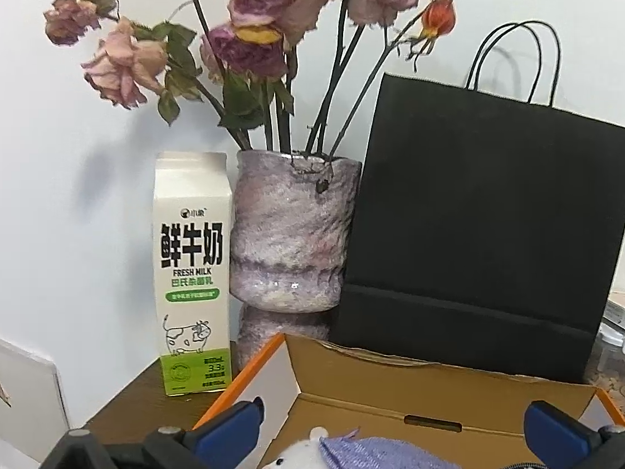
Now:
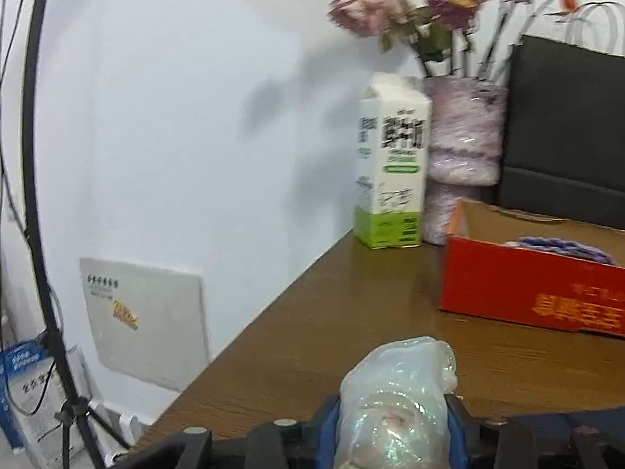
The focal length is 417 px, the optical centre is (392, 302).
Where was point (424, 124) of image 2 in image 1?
[223, 228]
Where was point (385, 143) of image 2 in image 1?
[165, 260]
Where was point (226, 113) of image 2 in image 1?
[61, 184]
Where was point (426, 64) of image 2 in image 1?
[238, 134]
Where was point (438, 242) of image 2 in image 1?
hidden
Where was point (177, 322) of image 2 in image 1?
[41, 408]
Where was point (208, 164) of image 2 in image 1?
[47, 242]
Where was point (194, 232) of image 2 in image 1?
[42, 317]
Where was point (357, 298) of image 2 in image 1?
out of view
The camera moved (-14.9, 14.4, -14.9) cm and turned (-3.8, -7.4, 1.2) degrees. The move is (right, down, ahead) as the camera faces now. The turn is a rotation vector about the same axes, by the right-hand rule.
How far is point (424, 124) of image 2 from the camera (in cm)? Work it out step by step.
Same point in image 1: (223, 228)
Lens distortion: too large to triangulate
Depth ~ 50.8 cm
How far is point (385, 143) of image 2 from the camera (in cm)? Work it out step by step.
Same point in image 1: (165, 260)
Lens distortion: too large to triangulate
Depth ~ 49.7 cm
